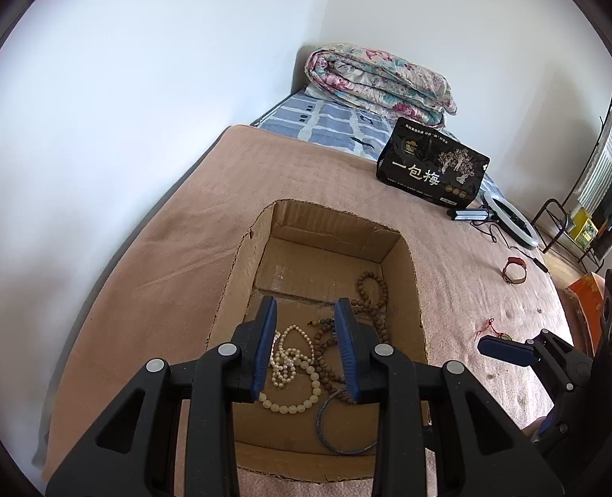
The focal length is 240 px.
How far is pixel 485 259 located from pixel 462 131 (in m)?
1.434

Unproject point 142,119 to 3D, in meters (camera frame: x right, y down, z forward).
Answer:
(-0.208, -0.162, 0.222)

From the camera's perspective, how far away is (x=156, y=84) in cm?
21.5

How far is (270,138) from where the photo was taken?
500 mm

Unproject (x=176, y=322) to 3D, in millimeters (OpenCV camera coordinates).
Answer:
(-130, 76, 211)

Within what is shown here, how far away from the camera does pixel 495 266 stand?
39.1cm

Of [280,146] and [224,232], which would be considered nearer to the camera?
[224,232]

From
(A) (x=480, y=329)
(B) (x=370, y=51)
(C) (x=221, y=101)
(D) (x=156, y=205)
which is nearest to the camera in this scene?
(A) (x=480, y=329)

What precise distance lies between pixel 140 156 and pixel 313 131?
1.651 feet

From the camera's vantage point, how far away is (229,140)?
45.3 cm

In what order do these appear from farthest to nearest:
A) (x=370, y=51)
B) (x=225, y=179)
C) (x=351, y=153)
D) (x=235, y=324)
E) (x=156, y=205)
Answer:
(x=370, y=51) → (x=351, y=153) → (x=225, y=179) → (x=156, y=205) → (x=235, y=324)

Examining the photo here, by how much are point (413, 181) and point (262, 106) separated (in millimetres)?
520

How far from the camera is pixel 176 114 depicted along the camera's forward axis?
0.291m

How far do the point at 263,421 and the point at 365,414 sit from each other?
9.5 centimetres

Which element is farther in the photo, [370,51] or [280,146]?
[370,51]

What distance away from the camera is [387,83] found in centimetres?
85.9

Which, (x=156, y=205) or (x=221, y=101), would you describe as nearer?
(x=156, y=205)

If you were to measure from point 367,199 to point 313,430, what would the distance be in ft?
1.229

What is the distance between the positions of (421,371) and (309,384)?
15.6 cm

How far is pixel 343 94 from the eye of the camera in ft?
3.016

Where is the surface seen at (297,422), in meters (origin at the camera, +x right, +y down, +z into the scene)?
(-0.007, 0.154, 0.173)

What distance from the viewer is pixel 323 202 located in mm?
392

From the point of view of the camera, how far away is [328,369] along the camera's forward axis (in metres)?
0.212
